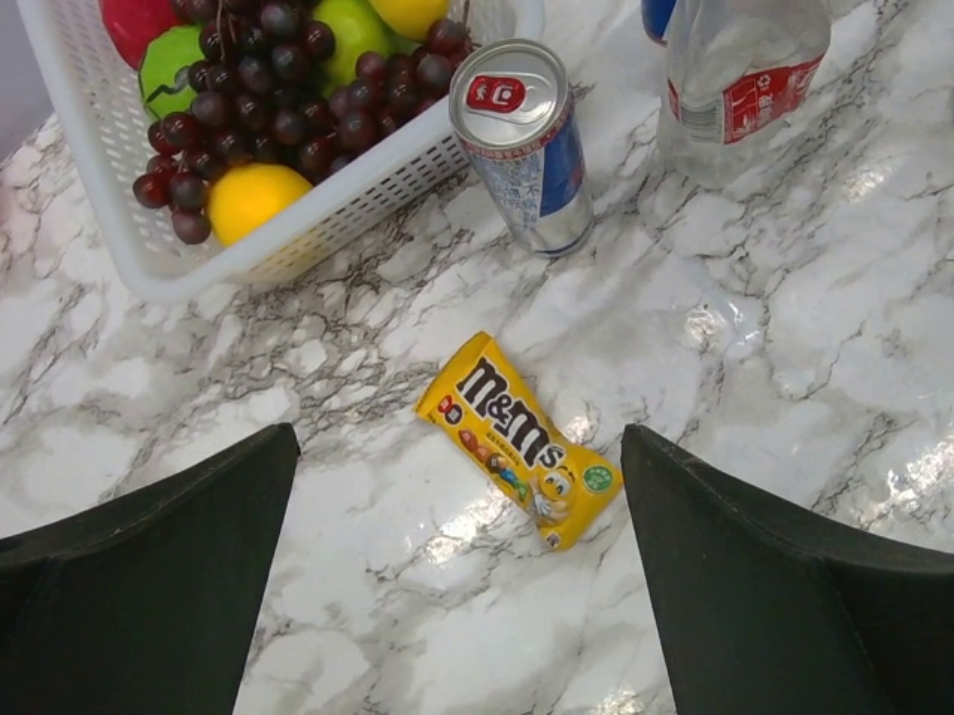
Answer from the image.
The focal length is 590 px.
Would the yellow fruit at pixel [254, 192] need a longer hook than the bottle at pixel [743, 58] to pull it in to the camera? yes
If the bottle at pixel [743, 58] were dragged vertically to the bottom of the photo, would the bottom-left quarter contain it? no
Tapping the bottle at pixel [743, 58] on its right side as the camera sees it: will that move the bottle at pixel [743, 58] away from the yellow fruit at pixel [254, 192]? no
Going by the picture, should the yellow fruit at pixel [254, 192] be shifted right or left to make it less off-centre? right
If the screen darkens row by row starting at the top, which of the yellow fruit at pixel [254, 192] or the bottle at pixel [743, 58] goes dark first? the bottle
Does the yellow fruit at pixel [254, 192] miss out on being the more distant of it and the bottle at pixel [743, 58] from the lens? no
